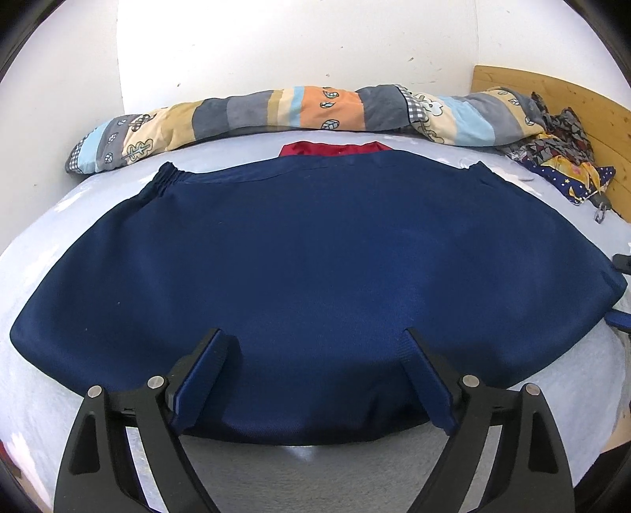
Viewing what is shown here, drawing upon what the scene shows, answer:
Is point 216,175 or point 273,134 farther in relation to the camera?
point 273,134

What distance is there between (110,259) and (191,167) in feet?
1.062

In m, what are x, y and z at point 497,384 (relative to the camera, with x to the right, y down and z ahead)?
(0.097, 0.063, 0.089)

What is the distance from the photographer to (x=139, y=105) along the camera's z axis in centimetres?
83.6

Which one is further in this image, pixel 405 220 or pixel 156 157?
pixel 156 157

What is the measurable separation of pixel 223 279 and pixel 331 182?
0.448ft

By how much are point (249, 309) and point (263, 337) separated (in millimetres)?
20

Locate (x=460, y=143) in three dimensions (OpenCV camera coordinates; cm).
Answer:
(43.3, -35.8, 55.9)

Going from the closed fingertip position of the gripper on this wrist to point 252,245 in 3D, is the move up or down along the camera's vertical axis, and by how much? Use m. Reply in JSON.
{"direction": "up", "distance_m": 0.048}

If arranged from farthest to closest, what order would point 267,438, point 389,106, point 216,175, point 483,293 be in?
point 389,106
point 216,175
point 483,293
point 267,438

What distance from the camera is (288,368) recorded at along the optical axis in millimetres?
104

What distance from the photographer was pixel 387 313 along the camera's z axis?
0.124 m

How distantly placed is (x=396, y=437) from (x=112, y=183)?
2.389 ft

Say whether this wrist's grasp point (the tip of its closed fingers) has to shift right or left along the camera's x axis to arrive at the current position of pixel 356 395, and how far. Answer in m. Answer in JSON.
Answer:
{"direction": "right", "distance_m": 0.019}

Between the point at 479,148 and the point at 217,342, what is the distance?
83.1 cm

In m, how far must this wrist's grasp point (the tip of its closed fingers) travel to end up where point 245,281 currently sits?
0.049

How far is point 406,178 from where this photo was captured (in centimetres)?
22.5

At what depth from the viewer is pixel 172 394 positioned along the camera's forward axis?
61 millimetres

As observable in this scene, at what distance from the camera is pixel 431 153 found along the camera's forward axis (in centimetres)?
45.9

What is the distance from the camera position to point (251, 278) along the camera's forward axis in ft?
0.474

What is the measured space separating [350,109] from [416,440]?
68.8 centimetres

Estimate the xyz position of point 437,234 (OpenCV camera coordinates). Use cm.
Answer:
(9.3, -2.2, 16.5)

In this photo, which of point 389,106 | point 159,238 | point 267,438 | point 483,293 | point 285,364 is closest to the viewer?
point 267,438

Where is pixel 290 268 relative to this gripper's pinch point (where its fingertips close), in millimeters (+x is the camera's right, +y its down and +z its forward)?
(-14, -32, 18)

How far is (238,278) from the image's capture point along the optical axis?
0.144m

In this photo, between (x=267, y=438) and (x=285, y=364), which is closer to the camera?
(x=267, y=438)

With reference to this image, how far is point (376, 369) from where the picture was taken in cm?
10.3
